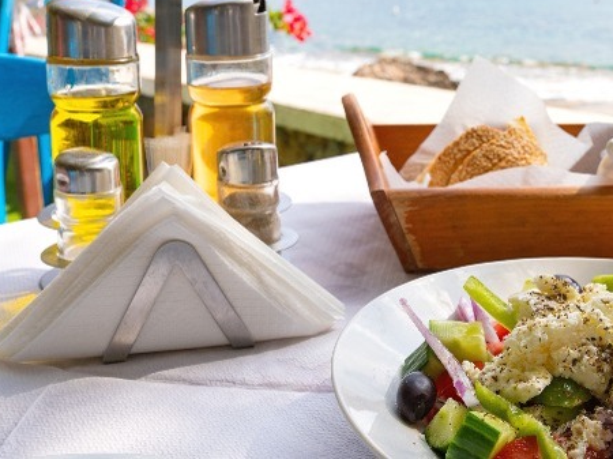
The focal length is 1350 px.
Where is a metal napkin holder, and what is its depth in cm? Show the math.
Pixel: (155, 286)
Opposite edges: (123, 315), (221, 288)
Size in the image = sqrt((221 - 123)^2 + (315 - 288)^2) = 102 px
Real size: about 5.7 cm
Distance = focal length * real size / size in the image = 1350 * 5.7 / 102 = 75.4 cm
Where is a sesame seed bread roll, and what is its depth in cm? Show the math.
Pixel: (486, 153)
Opposite edges: (429, 169), (536, 139)
Size in the image = sqrt((536 - 429)^2 + (169 - 139)^2) = 111 px
Real size: about 8.3 cm
Distance = focal length * real size / size in the image = 1350 * 8.3 / 111 = 100.9 cm
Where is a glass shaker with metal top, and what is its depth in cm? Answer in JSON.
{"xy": [226, 79], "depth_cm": 85.5}
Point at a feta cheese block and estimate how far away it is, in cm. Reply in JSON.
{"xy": [605, 346], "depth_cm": 67.0}
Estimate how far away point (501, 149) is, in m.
0.996
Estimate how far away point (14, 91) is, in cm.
118.4
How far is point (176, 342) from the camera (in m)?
0.771
